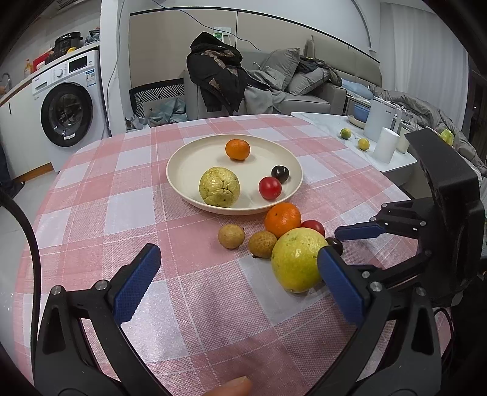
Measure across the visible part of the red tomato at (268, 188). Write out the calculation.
Physical size ≈ 2.7 cm
Opposite edges: (260, 194), (279, 181)
Apparent size = √((279 - 260)² + (194 - 181)²) = 23 px
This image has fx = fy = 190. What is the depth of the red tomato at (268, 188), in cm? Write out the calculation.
Distance = focal length · physical size / apparent size = 190 · 2.7 / 23 = 22.3 cm
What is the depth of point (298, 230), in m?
0.148
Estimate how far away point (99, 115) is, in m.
0.940
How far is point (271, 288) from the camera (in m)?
0.153
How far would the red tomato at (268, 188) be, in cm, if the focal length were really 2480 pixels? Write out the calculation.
Distance = focal length · physical size / apparent size = 2480 · 2.7 / 23 = 291.1 cm
